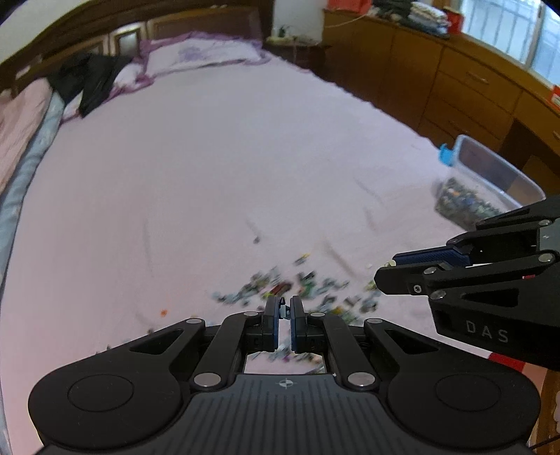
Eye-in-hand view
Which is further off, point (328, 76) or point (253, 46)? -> Probably point (328, 76).
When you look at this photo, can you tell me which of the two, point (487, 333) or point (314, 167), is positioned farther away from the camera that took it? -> That's point (314, 167).
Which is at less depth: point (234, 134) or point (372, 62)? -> Should be point (234, 134).
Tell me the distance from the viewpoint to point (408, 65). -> I'd estimate 127 centimeters.
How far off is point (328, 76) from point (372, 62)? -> It's about 56 centimeters.
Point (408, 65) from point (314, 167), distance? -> About 137 centimeters, straight-line.
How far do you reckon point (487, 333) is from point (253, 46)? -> It's about 191 centimeters.
